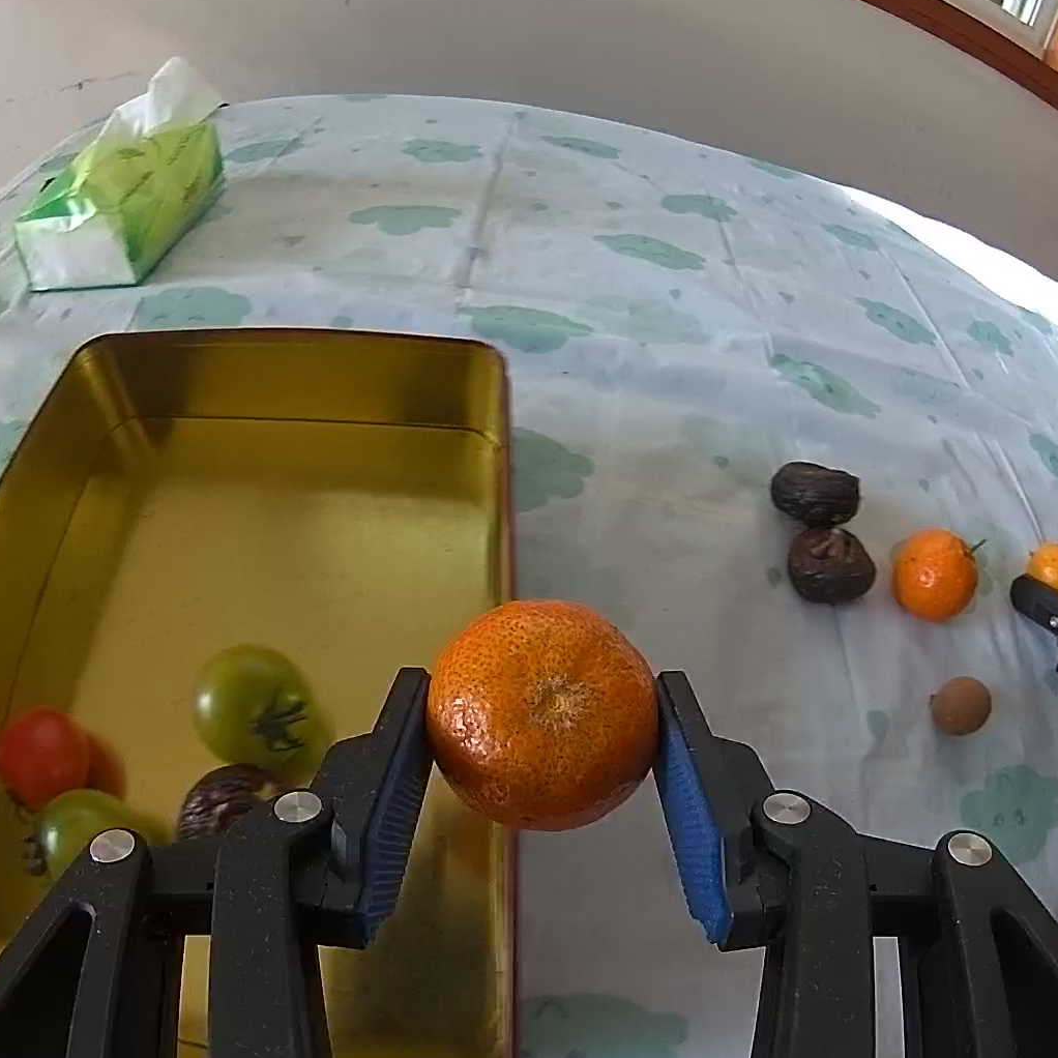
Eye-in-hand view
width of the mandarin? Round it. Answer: The mandarin: about 4cm.
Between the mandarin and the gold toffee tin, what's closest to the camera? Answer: The nearer one is the mandarin.
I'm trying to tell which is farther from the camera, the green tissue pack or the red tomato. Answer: The green tissue pack, by depth.
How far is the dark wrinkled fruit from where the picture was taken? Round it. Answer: The dark wrinkled fruit sits about 14cm away.
